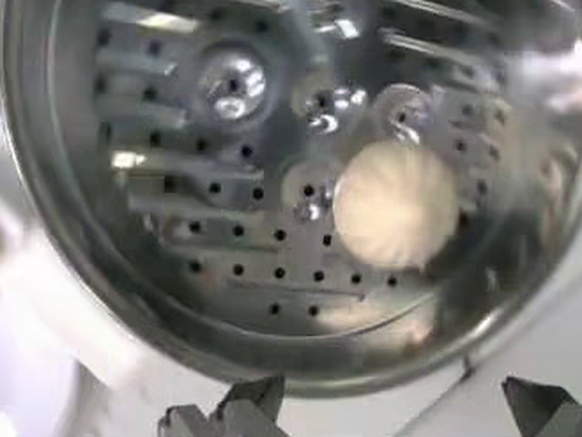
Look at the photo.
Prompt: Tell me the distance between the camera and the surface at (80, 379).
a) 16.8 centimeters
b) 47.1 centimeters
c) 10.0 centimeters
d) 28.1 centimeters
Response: b) 47.1 centimeters

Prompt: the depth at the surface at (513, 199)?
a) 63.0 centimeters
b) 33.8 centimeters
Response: b) 33.8 centimeters

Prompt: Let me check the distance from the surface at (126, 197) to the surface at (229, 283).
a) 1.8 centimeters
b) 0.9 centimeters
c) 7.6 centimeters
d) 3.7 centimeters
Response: c) 7.6 centimeters

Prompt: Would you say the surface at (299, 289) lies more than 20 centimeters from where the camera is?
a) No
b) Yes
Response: b) Yes

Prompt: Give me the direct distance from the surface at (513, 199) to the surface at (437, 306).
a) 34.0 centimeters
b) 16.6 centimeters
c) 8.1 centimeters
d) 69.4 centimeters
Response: c) 8.1 centimeters

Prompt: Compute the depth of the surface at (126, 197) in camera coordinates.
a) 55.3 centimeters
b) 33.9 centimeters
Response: b) 33.9 centimeters

